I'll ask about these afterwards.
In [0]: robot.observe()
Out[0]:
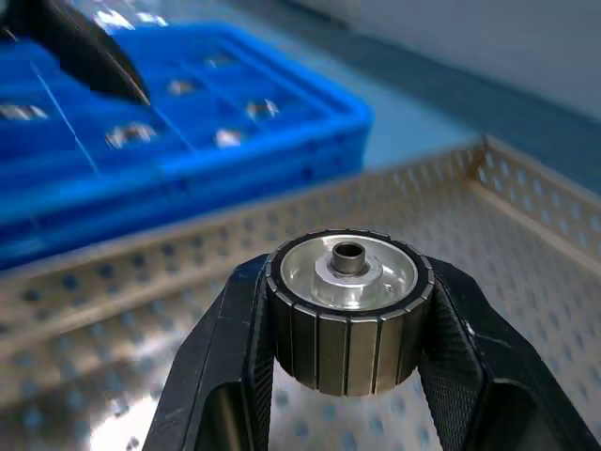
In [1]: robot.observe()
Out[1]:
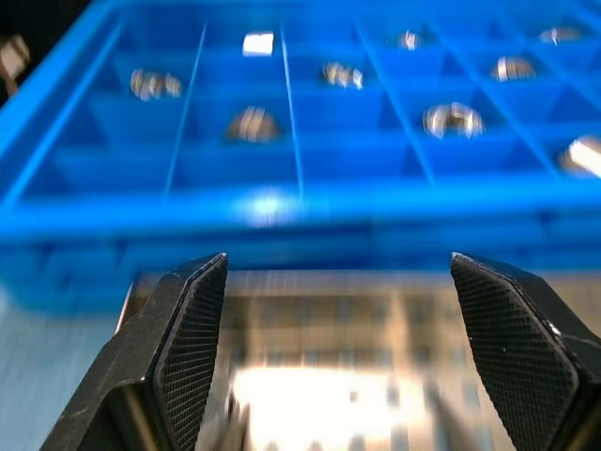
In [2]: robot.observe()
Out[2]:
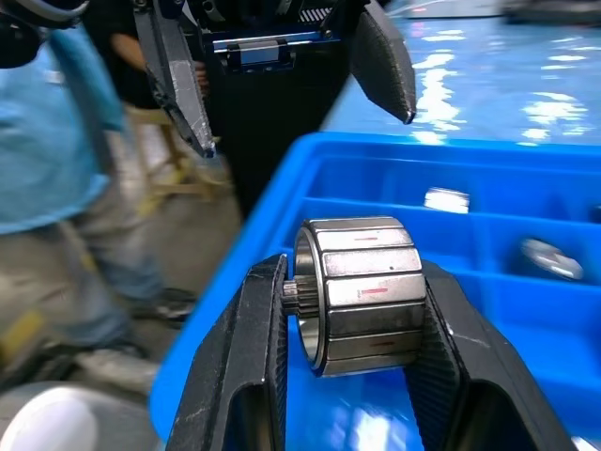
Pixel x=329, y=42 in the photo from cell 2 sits 16.8 centimeters from the camera.
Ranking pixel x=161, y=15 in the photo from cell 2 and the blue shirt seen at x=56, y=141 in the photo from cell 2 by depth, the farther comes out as the blue shirt seen at x=56, y=141 in the photo from cell 2.
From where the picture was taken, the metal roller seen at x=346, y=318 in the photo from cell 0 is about 6.7 centimeters away.
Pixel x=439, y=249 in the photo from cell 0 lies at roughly 26.2 centimeters from the camera.
